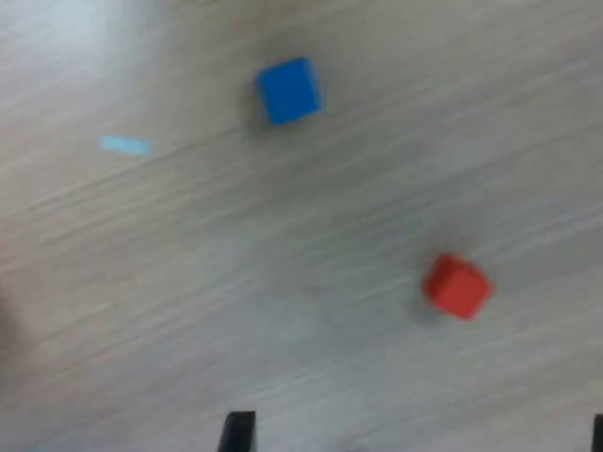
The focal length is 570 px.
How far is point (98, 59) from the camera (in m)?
0.296
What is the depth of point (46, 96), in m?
0.301
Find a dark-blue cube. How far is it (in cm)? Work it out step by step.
Pixel: (287, 85)
Endpoints: (281, 64), (299, 118)
Size in pixels = √((299 − 281)² + (118 − 64)²) = 57 px
True size ≈ 2.7 cm
Depth = focal length × true size ÷ size in pixels = 570 × 2.7 ÷ 57 = 27.0 cm
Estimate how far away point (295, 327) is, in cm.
35.5
